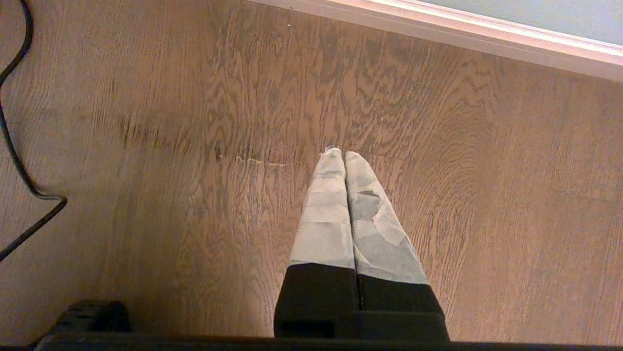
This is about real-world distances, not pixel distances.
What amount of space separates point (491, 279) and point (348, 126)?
410 millimetres

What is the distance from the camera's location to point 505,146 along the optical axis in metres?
0.59

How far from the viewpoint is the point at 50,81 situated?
553 mm

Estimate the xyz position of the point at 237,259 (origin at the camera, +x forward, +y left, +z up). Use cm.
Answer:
(58.2, 14.5, -15.6)

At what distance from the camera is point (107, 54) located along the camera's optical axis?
0.56 meters

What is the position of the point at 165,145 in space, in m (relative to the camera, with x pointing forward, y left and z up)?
(0.567, 0.272, 0.056)

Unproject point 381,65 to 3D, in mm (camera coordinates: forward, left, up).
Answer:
(574, -122, 203)

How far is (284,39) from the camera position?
1.855ft

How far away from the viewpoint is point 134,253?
1.884 feet

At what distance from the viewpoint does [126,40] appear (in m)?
0.56

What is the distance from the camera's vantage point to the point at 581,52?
52.1 centimetres

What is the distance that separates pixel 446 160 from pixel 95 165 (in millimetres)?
647

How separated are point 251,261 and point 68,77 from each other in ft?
1.53

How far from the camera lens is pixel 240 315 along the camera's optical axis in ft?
1.93

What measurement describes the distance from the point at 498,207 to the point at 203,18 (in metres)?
0.65

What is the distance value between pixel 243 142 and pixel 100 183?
27.1 centimetres

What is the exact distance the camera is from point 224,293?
58.5 centimetres

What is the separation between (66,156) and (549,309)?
969 millimetres
